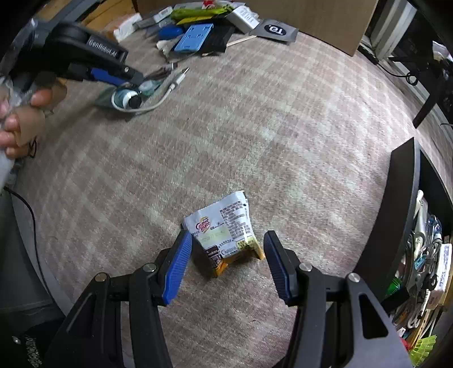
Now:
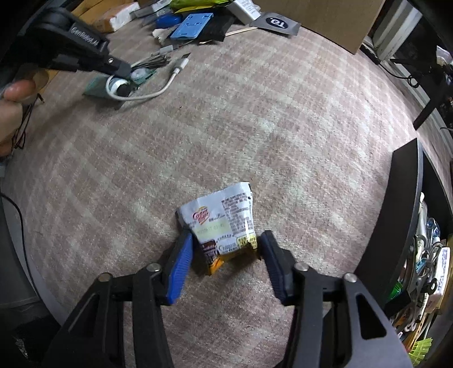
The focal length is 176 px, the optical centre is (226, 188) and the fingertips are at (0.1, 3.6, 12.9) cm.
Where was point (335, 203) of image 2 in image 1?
[333, 204]
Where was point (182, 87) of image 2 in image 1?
[188, 99]
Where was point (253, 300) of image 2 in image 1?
[258, 295]
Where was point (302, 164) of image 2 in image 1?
[301, 168]
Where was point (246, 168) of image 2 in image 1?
[249, 174]
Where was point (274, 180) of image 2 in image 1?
[275, 184]
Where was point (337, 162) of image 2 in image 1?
[335, 165]
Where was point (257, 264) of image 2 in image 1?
[261, 262]
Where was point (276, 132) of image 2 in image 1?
[276, 139]
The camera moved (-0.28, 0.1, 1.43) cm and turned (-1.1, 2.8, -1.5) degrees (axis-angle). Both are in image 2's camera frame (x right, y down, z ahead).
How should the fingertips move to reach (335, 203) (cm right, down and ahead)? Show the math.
Match in image 1: (333, 204)
Lens distortion: significant, but it mostly cancels in the depth
Without the rotation = (333, 204) rotated by (1.1, -2.8, 1.5) degrees = (321, 203)
Disparity in x = 321 - 335 = -14 px
Pixels from centre = 321 - 226 = 95 px
Depth = (focal length × move right - pixels from centre × move ahead) / disparity = (176 × (-0.28) - 95 × 1.43) / (-14) = (-49.28 - 135.85) / (-14) = -185.13 / (-14) = 13.2 cm
Right of the camera ≈ 9.5 cm
Down from the camera ≈ 1.4 cm
From the fingertips = (right, down, depth) - fingertips = (9.5, 1.4, 13.2) - (0.1, 3.6, 12.9) = (9.4, -2.2, 0.3) cm
Between the fingers? no
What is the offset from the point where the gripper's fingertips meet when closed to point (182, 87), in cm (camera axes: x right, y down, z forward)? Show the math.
Match in image 1: (188, 99)
Lens distortion: too large to triangulate
Depth by eye ≈ 14.9 cm
Right of the camera ≈ -4.4 cm
Down from the camera ≈ -9.9 cm
From the fingertips = (right, down, depth) - fingertips = (-4.4, -9.9, 14.9) - (0.1, 3.6, 12.9) = (-4.5, -13.5, 2.0) cm
Between the fingers? no
